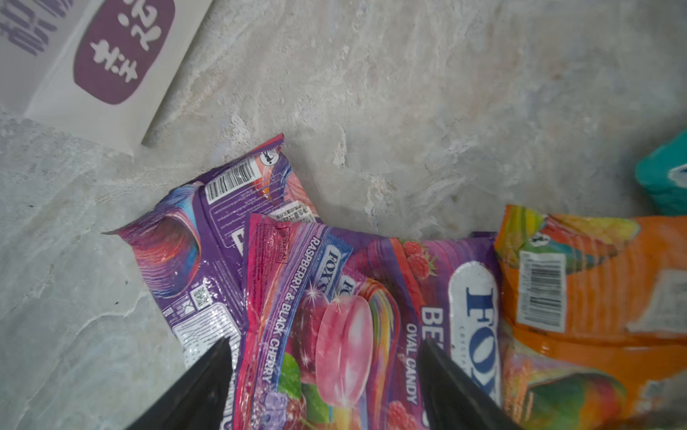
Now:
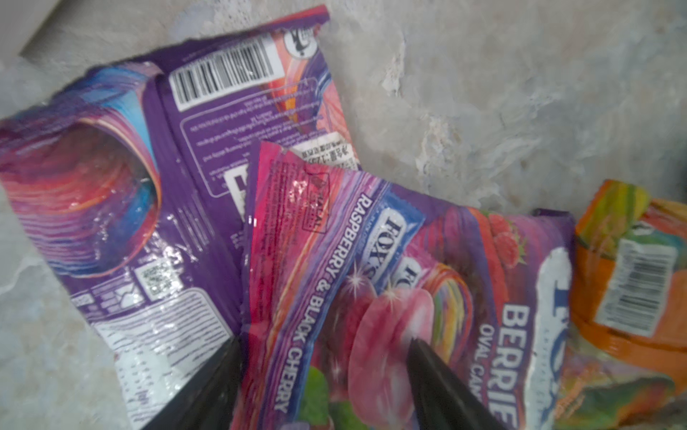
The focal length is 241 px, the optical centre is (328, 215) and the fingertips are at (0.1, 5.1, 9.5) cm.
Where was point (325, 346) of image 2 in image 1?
[296, 340]
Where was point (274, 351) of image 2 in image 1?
[261, 341]
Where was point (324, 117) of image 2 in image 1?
[288, 193]
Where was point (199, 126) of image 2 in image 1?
[218, 210]
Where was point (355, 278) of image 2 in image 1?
[312, 292]
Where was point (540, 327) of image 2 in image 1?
[455, 325]
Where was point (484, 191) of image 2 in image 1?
[423, 223]
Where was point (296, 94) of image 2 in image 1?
[269, 184]
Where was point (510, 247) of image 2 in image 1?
[422, 263]
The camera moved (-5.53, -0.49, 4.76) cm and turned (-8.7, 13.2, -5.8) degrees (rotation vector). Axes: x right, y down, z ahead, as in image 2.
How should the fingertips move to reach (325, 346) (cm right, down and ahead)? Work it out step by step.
In image 1: (296, 340)
Lens distortion: small
Without the rotation = (296, 340) rotated by (8.7, -13.2, 5.8) degrees = (230, 296)
Parallax in x = 230 − 325 = -95 px
Pixels from centre = 230 − 328 = -98 px
Depth = (focal length × move right − pixels from centre × move ahead) / parallax = (241 × (-5.53) − (-98) × 4.76) / (-95) = (-1332.73 − (-466.48)) / (-95) = -866.25 / (-95) = 9.1 cm
Right of the camera ≈ -0.1 cm
Down from the camera ≈ 4.6 cm
From the fingertips = (right, down, depth) − fingertips = (-0.1, 4.6, 9.1) − (0.1, 5.1, 9.5) = (-0.2, -0.5, -0.4) cm
Between the fingers? yes
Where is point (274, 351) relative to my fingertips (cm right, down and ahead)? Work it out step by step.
In image 1: (261, 341)
Lens distortion: small
Without the rotation = (261, 341) rotated by (8.7, -13.2, 5.8) degrees = (191, 297)
Parallax in x = 191 − 274 = -83 px
Pixels from centre = 191 − 328 = -137 px
Depth = (focal length × move right − pixels from centre × move ahead) / parallax = (241 × (-5.53) − (-137) × 4.76) / (-83) = (-1332.73 − (-652.12)) / (-83) = -680.61 / (-83) = 8.2 cm
Right of the camera ≈ -1.8 cm
Down from the camera ≈ 4.3 cm
From the fingertips = (right, down, depth) − fingertips = (-1.8, 4.3, 8.2) − (0.1, 5.1, 9.5) = (-1.9, -0.8, -1.3) cm
Between the fingers? maybe
